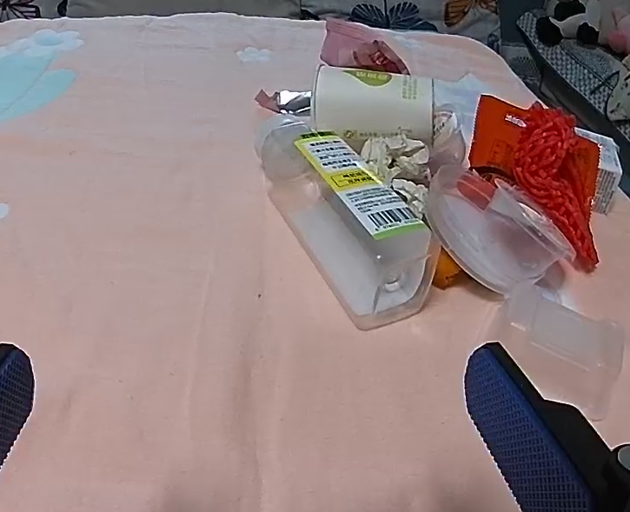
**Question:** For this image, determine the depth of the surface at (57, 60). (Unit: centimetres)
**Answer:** The range from the camera to the surface at (57, 60) is 51.1 centimetres.

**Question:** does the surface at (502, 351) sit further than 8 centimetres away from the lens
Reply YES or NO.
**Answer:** YES

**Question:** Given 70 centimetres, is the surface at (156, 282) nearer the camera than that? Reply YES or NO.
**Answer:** YES

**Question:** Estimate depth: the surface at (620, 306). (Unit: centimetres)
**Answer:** The distance between the lens and the surface at (620, 306) is 31.9 centimetres.

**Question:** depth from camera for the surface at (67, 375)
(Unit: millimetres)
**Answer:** From the viewpoint of this photo, the surface at (67, 375) is 233 millimetres away.

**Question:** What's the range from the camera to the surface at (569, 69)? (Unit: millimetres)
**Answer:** The distance from the camera to the surface at (569, 69) is 1263 millimetres.

